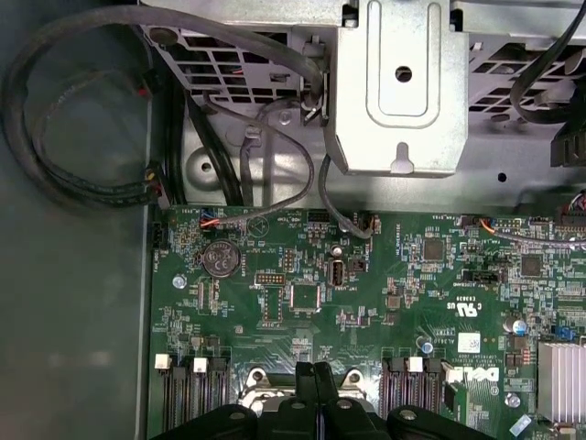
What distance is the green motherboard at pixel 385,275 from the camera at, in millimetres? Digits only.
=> 210
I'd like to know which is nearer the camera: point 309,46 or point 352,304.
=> point 309,46
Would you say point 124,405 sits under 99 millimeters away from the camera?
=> no
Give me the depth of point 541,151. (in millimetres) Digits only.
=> 227
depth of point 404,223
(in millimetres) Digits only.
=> 211
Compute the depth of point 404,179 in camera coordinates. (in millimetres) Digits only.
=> 224
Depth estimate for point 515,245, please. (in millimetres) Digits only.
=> 211
